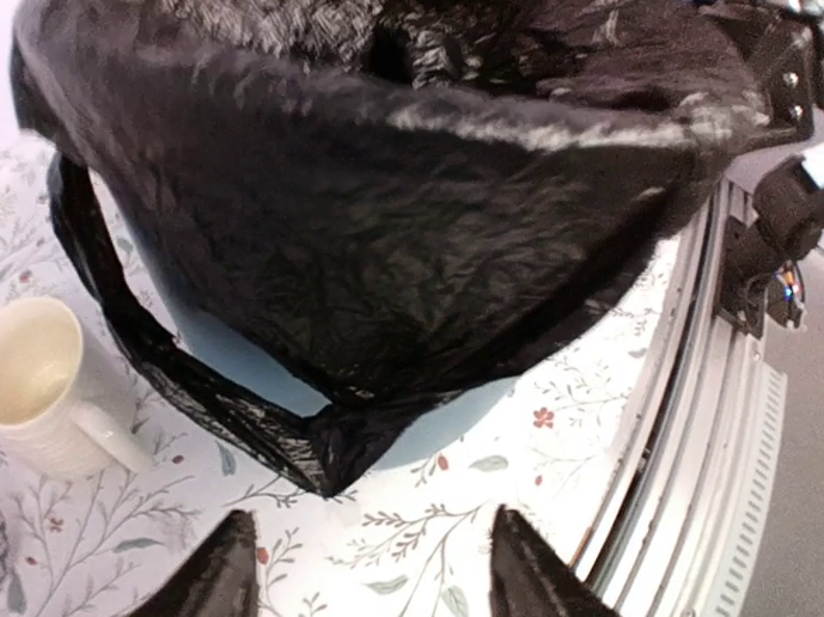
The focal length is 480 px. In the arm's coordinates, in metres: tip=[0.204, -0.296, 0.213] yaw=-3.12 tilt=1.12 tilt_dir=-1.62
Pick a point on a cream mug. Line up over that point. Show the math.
Cream mug: at (44, 384)
Where the gripper would land: (331, 583)
Gap right in the image ≈ -0.211 m
Gap up in the image ≈ 0.104 m
Image right, in the arm's axes = (cos(yaw), sin(yaw)) = (cos(-3.12), sin(-3.12)) = (-1.000, -0.022)
Image up, in the arm's axes = (-sin(yaw), cos(yaw)) = (0.022, -1.000)
Move = gap right × image right + gap up × image up = -0.211 × (-1.000, -0.022) + 0.104 × (0.022, -1.000) = (0.213, -0.099) m
Goal = tip + move = (0.204, -0.296) + (0.213, -0.099) = (0.417, -0.395) m
Length of the move = √(0.213² + (-0.099)²) = 0.235 m
Lined up before moving (within 0.02 m)? 0.235 ≥ 0.02, so no
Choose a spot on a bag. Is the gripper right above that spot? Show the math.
Bag: at (407, 180)
Where the gripper would land: (331, 583)
Gap right in the image ≈ -0.003 m
Gap up in the image ≈ 0.039 m
Image right, in the arm's axes = (cos(yaw), sin(yaw)) = (cos(-3.12), sin(-3.12)) = (-1.000, -0.022)
Image up, in the arm's axes = (-sin(yaw), cos(yaw)) = (0.022, -1.000)
Move = gap right × image right + gap up × image up = -0.003 × (-1.000, -0.022) + 0.039 × (0.022, -1.000) = (0.004, -0.039) m
Goal = tip + move = (0.204, -0.296) + (0.004, -0.039) = (0.208, -0.335) m
Length of the move = √(0.004² + (-0.039)²) = 0.039 m
Lined up (within 0.02 m)? 0.039 ≥ 0.02, so no
